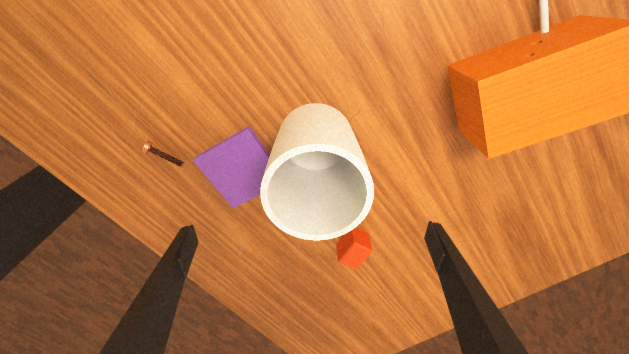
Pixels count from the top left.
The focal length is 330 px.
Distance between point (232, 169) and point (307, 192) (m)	0.08
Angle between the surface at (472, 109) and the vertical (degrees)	0
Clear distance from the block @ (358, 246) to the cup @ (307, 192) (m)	0.07
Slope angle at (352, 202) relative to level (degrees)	89
